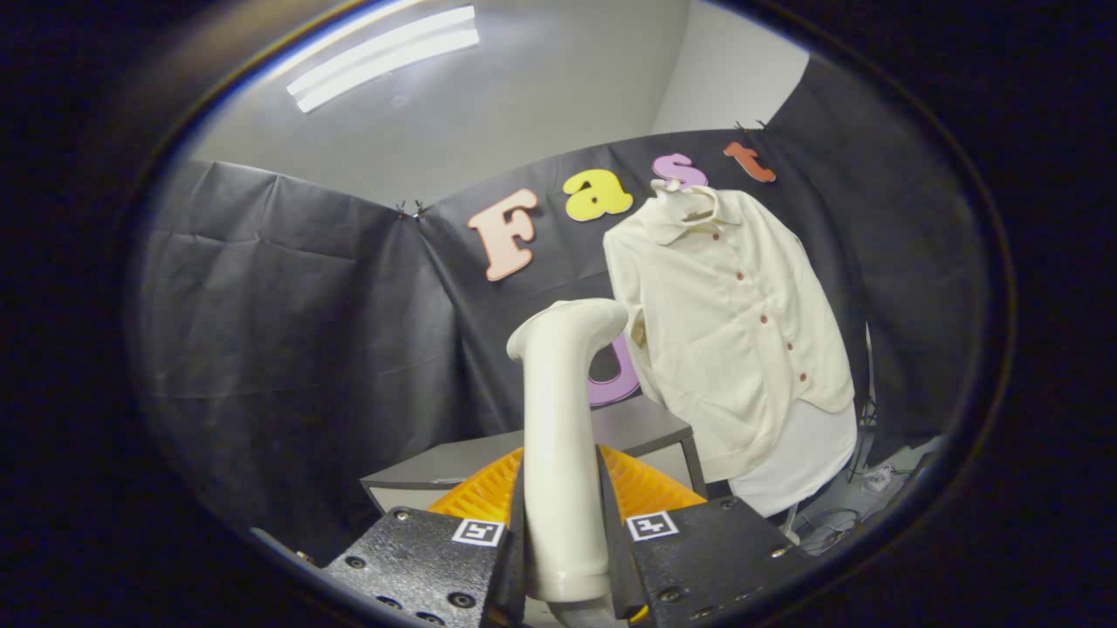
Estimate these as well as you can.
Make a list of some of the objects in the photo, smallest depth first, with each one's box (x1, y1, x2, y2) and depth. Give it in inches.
1. cream button-up shirt: [603, 181, 853, 481], 17.4 in
2. purple letter s: [653, 154, 709, 189], 35.8 in
3. yellow letter a: [563, 169, 634, 222], 36.6 in

